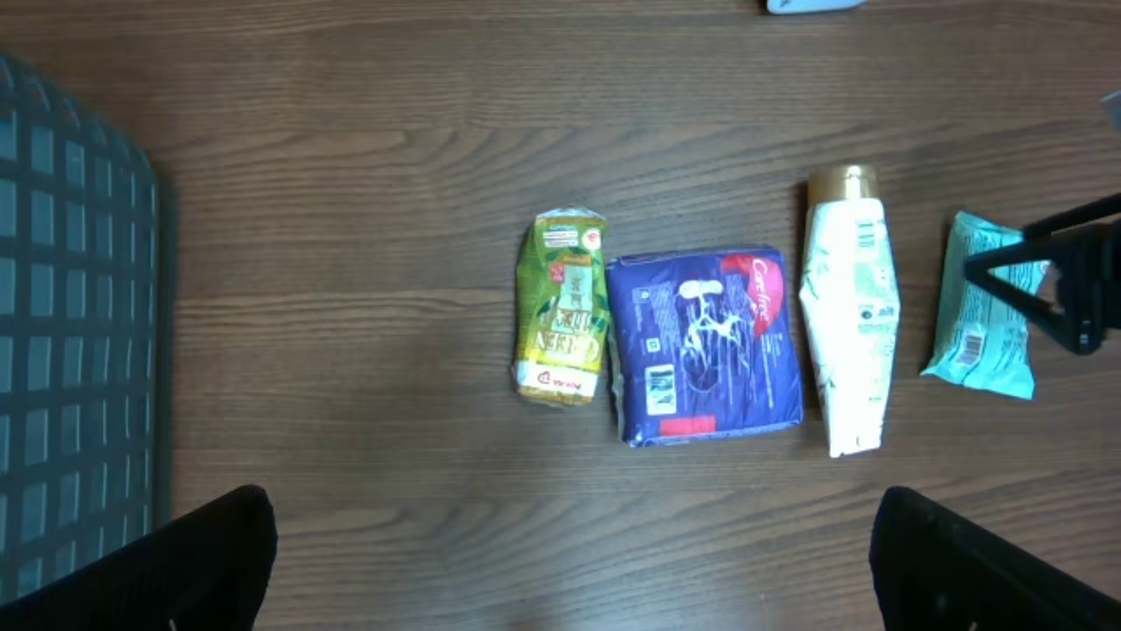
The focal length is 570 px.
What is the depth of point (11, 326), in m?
0.26
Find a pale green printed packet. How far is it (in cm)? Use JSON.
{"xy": [978, 360], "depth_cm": 42.2}
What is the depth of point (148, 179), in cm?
37.8
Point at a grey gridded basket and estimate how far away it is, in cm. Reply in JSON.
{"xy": [83, 212], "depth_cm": 30.8}
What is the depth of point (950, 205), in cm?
45.4
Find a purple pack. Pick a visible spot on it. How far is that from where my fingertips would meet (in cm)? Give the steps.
Where the fingertips would meet: at (557, 519), depth ≈ 9.5 cm
Purple pack: at (706, 375), depth ≈ 37.6 cm
Ahead = object depth - fingertip depth = 37.6 - 9.5 = 28.1 cm
Right of the fingertips ≈ 9.6 cm
Down from the fingertips ≈ 0.5 cm
Total distance = sqrt(ahead^2 + right^2 + down^2) = sqrt(28.1^2 + 9.6^2 + 0.5^2) = 29.7 cm
